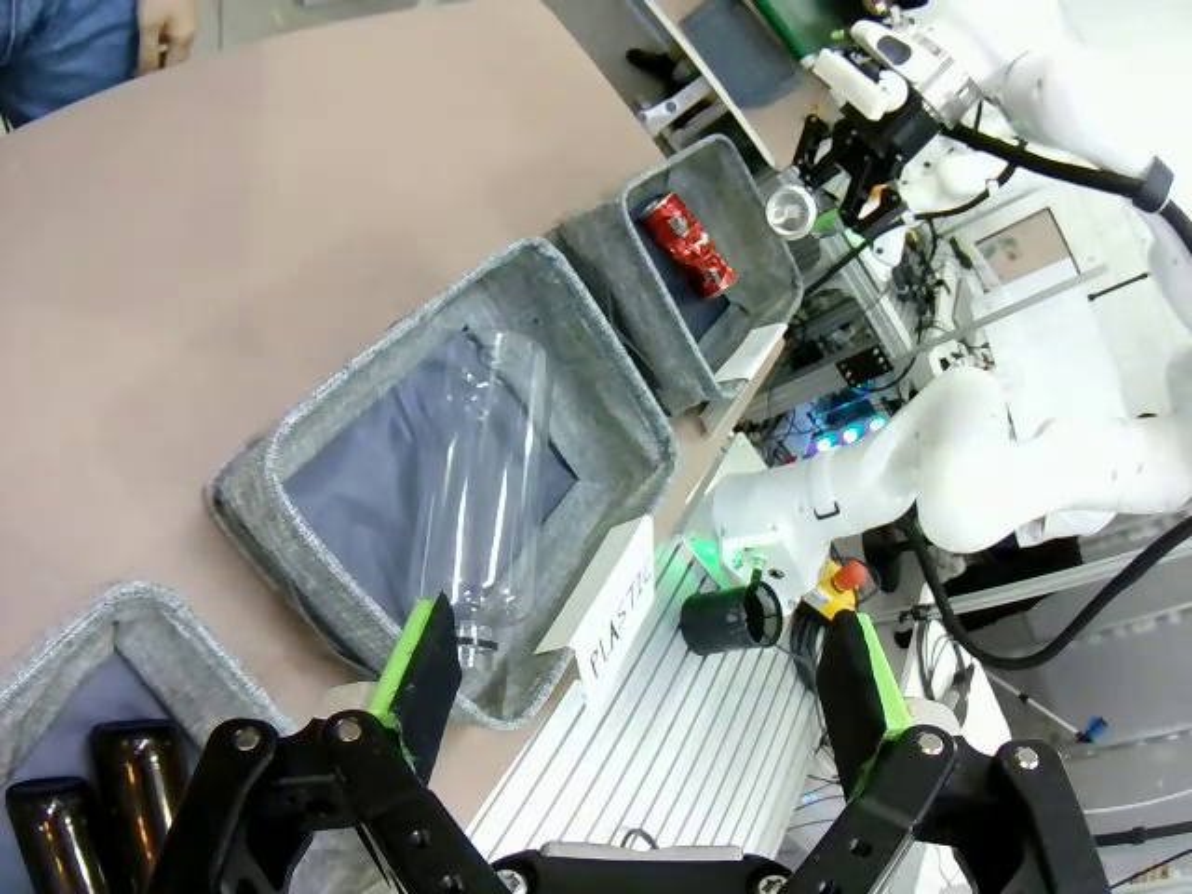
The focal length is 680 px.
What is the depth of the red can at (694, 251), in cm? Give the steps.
True size ≈ 13.2 cm
Endpoints: (653, 201), (725, 289)
Size in pixels = sqrt((725 - 653)^2 + (289 - 201)^2) = 114 px
Distance = focal length * true size / size in pixels = 680 * 13.2 / 114 = 78.7 cm
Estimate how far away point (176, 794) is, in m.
0.277
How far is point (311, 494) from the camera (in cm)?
41.4
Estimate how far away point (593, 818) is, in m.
0.648
